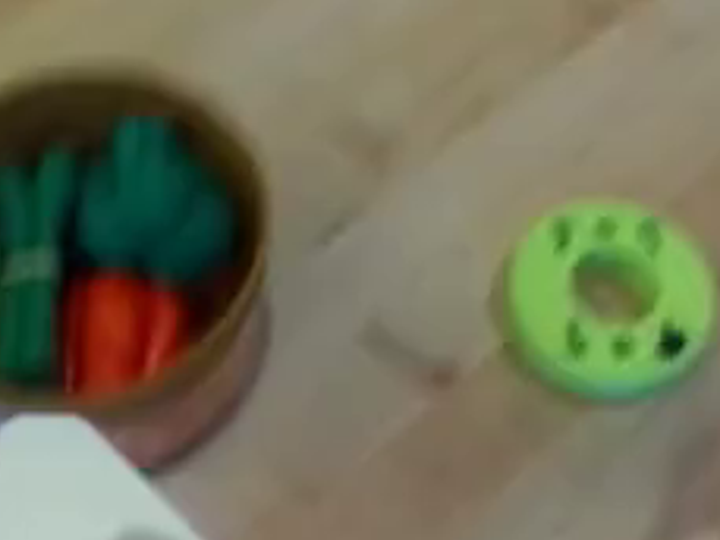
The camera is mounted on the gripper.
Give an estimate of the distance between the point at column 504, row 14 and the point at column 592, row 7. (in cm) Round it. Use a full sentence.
As the crow flies, the point at column 504, row 14 to the point at column 592, row 7 is 5 cm.

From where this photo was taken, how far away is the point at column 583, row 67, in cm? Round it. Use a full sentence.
The camera sees the point at column 583, row 67 at a depth of 58 cm.

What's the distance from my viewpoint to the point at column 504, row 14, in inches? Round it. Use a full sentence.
Measured from the camera, the point at column 504, row 14 is 24 in away.

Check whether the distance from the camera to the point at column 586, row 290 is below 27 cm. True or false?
False.

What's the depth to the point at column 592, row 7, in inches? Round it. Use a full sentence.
Relative to the camera, the point at column 592, row 7 sits at a depth of 24 in.

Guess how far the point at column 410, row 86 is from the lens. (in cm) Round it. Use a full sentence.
From the viewpoint of this photo, the point at column 410, row 86 is 57 cm away.

